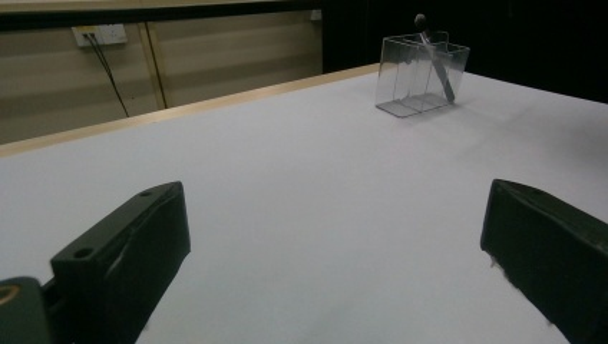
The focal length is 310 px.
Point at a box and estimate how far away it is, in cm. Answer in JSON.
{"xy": [410, 76], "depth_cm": 41.3}
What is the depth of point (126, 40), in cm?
127.2
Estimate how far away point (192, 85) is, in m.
1.54
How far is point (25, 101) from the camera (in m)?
1.15
